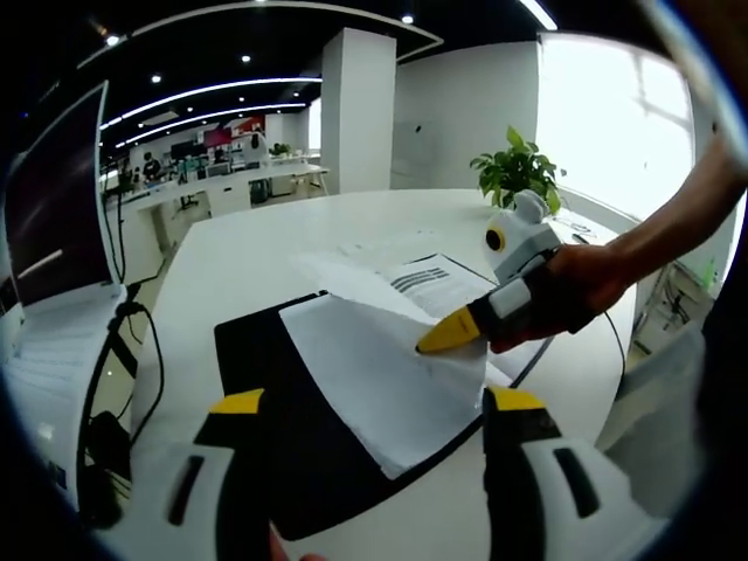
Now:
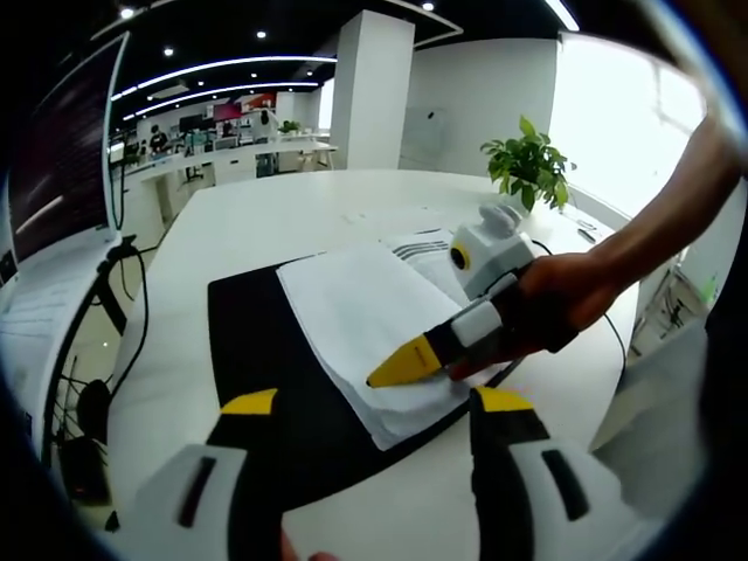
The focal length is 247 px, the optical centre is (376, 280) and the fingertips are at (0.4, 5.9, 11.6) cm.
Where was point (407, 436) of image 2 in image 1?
[415, 464]
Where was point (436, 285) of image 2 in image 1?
[434, 316]
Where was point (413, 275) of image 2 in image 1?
[412, 308]
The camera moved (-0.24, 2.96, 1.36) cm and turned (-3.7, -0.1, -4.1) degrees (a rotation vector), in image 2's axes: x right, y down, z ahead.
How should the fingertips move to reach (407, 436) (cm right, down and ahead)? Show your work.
In image 1: (415, 464)
Lens distortion: too large to triangulate
Depth ≈ 17.5 cm
Right of the camera ≈ 2.6 cm
Down from the camera ≈ 13.1 cm
From the fingertips = (right, down, depth) - fingertips = (2.6, 13.1, 17.5) - (0.4, 5.9, 11.6) = (2.2, 7.2, 5.9) cm
Between the fingers? no
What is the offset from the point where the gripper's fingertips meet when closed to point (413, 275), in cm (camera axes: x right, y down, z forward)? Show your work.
In image 1: (412, 308)
Lens distortion: too large to triangulate
Depth ≈ 36.4 cm
Right of the camera = (x - centre x) · depth / focal length = (413 - 376) · 36.4 / 247 = 5.5 cm
Down from the camera = (y - centre y) · depth / focal length = (275 - 280) · 36.4 / 247 = -0.7 cm
From the fingertips = (right, down, depth) - fingertips = (5.5, -0.7, 36.4) - (0.4, 5.9, 11.6) = (5.1, -6.6, 24.8) cm
Between the fingers? no
